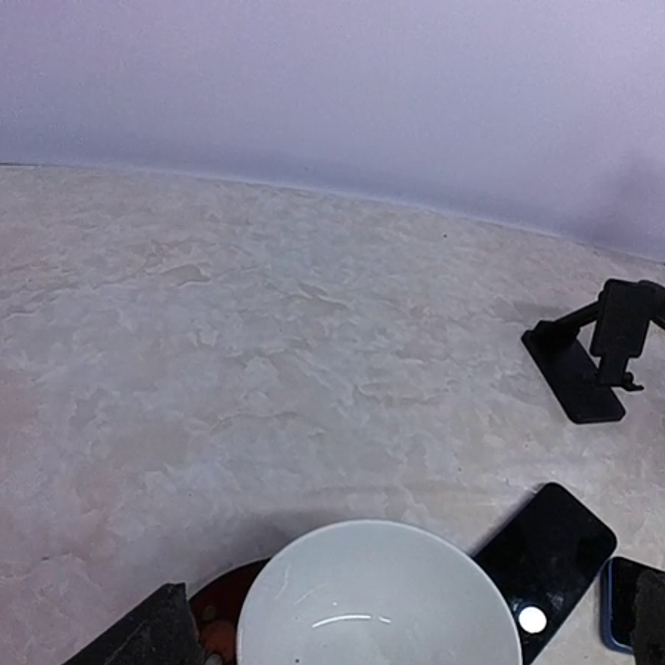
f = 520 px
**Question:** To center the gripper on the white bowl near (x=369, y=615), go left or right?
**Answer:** left

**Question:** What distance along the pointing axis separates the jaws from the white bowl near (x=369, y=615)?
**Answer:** 0.09 m

